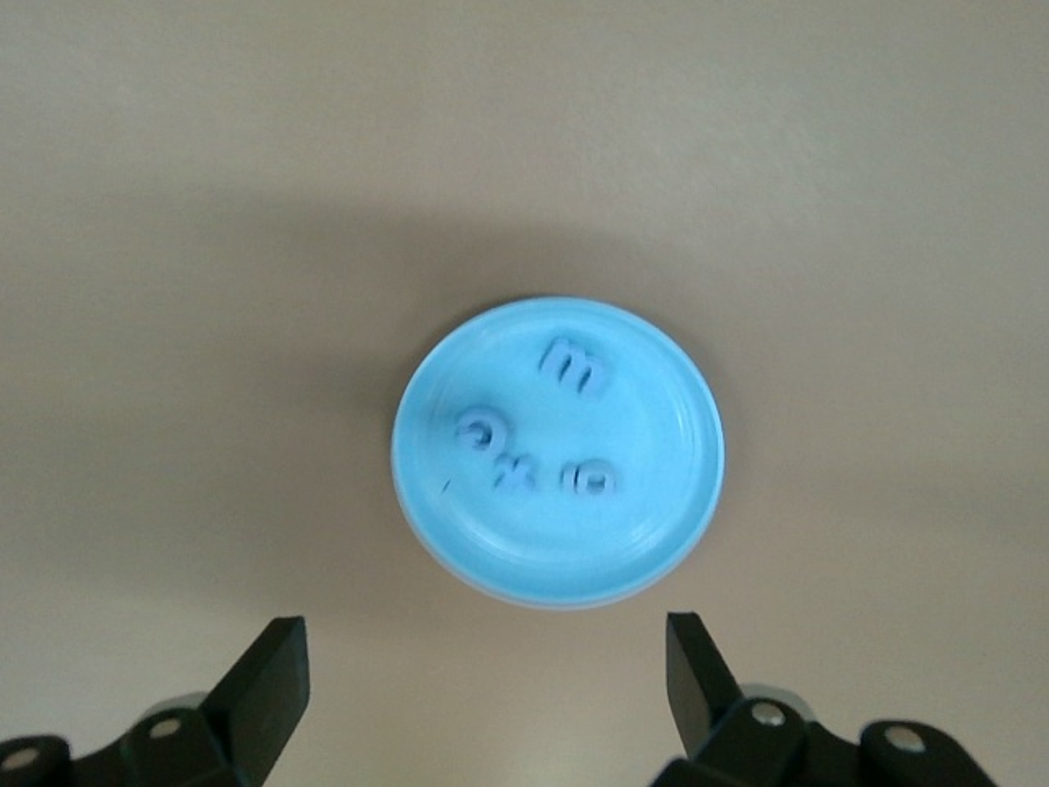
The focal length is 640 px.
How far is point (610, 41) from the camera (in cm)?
33.1
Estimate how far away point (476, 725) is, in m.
0.473
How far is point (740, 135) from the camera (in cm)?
34.0
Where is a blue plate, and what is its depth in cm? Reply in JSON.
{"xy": [559, 441], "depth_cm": 39.5}
